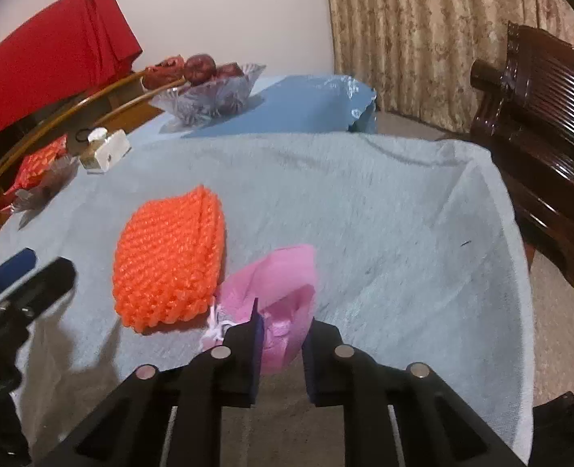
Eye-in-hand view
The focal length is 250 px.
At what distance from the camera does pixel 294,277 appear? (Unit: centimetres) Round it.
10 cm
What's the camera's distance to the pink crumpled wrapper at 277,289? (Unit: centimetres) Round it.
10 cm
Pixel 324,243 or pixel 453,339: which one is nearer the camera?
Pixel 453,339
